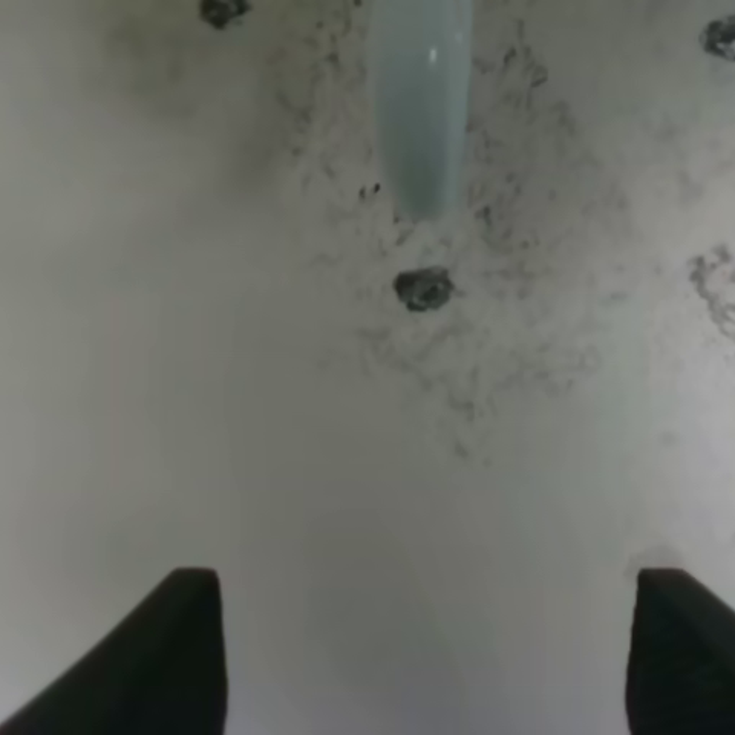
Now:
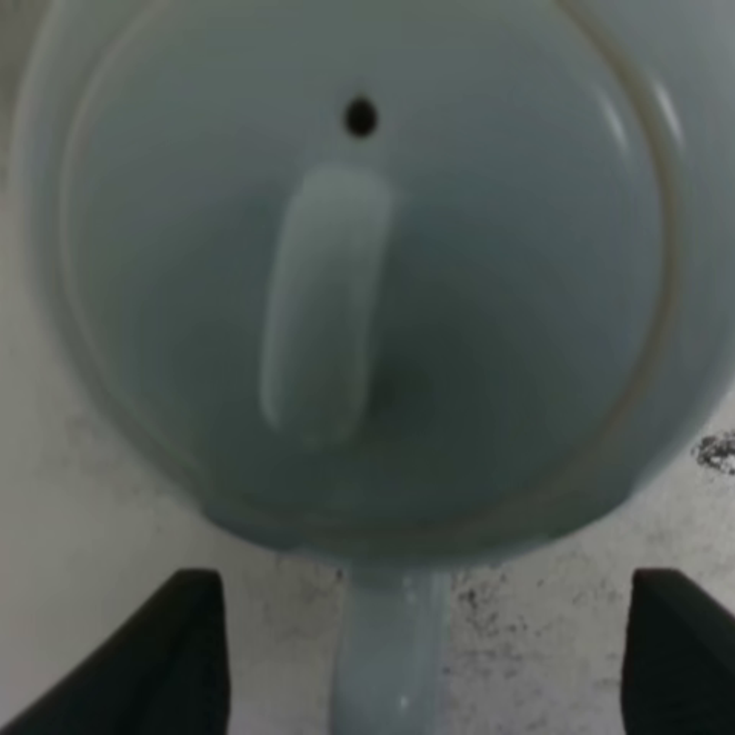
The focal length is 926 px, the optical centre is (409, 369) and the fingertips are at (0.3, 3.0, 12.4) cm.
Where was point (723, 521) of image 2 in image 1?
[727, 112]
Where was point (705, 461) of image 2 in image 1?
[711, 48]
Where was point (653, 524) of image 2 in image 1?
[661, 120]
